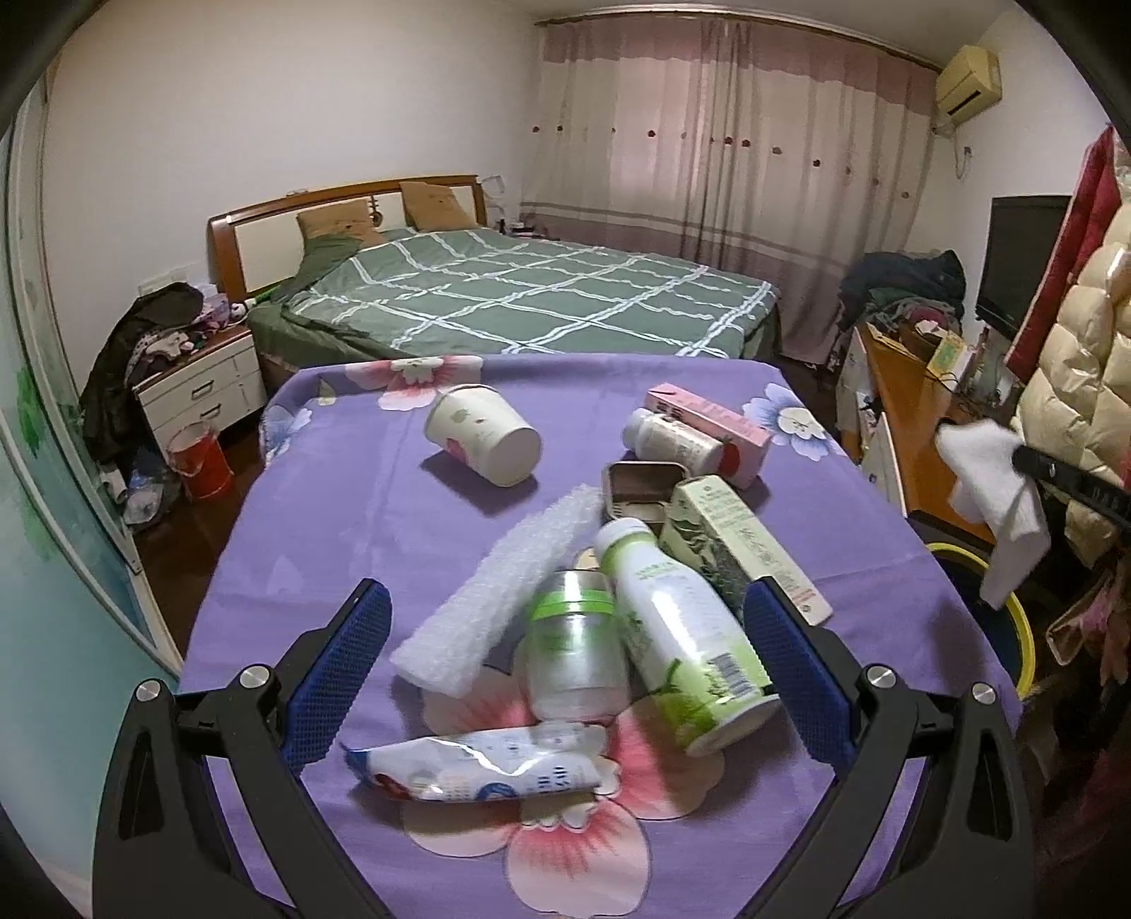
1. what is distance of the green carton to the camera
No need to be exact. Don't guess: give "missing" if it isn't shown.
218 mm
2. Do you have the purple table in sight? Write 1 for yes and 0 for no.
1
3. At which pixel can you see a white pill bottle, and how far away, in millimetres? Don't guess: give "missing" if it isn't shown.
(672,439), 353 mm
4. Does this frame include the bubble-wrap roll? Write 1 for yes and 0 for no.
1
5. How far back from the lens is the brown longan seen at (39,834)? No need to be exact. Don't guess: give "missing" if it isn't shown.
missing
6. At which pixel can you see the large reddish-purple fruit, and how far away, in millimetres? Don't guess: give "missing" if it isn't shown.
missing
